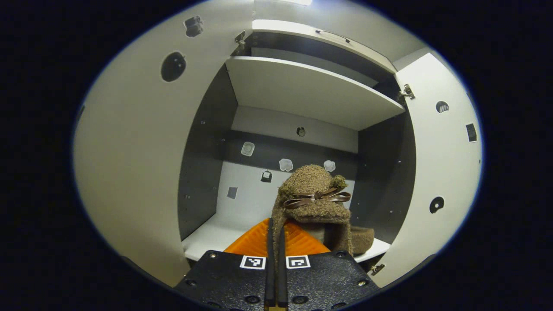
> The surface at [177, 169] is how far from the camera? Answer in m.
0.147
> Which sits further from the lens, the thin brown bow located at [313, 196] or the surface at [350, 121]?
surface at [350, 121]
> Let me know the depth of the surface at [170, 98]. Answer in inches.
3.9
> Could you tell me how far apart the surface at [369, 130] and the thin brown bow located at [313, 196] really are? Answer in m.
0.450
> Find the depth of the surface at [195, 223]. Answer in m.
0.252
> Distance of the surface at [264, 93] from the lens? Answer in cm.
35.9
